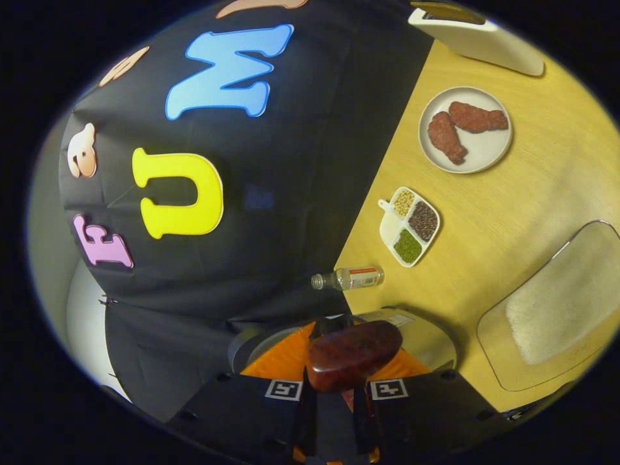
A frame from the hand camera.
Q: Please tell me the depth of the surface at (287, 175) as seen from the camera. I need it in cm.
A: It's about 63.0 cm away.
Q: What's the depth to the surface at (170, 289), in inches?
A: Its depth is about 32.3 in.
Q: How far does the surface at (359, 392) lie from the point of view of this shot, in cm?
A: Somewhere near 5.8 cm.
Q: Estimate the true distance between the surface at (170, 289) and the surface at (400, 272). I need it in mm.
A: It comes to 1009 mm.
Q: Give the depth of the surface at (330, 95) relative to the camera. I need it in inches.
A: 18.7 in or so.
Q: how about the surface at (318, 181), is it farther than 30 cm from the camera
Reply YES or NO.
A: YES.
